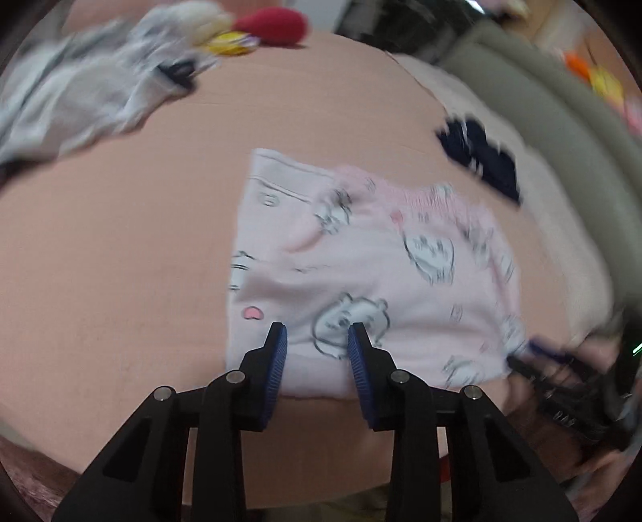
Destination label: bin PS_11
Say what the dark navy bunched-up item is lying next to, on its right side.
A grey-green padded edge
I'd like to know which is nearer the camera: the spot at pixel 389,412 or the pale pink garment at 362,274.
The spot at pixel 389,412.
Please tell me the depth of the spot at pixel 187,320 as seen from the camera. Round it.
0.12 meters.
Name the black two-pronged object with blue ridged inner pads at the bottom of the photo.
A gripper
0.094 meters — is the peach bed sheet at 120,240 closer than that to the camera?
Nope.
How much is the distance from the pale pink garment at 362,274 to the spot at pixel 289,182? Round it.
0.09 meters.
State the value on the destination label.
PS_11
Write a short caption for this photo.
Robot gripper reaching toward folded laundry
